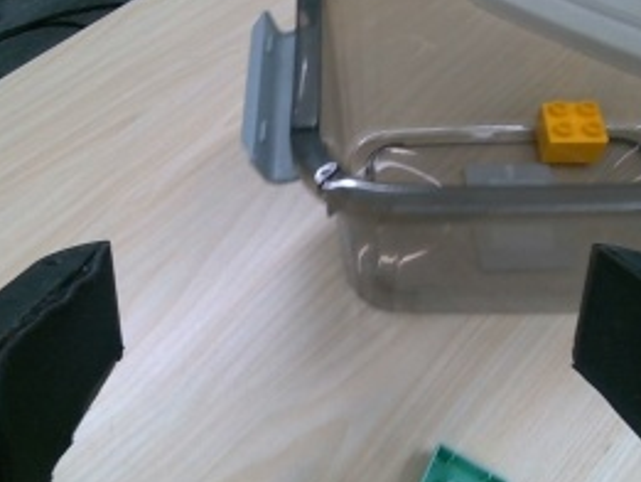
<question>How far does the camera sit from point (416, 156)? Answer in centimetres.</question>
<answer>34 centimetres</answer>
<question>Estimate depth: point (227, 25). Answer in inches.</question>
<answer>16 inches</answer>
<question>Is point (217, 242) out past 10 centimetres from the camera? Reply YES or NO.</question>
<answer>YES</answer>
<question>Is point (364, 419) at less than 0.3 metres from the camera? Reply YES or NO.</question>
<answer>YES</answer>
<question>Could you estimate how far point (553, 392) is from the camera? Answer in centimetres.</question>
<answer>26 centimetres</answer>
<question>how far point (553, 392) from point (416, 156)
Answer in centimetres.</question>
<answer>16 centimetres</answer>
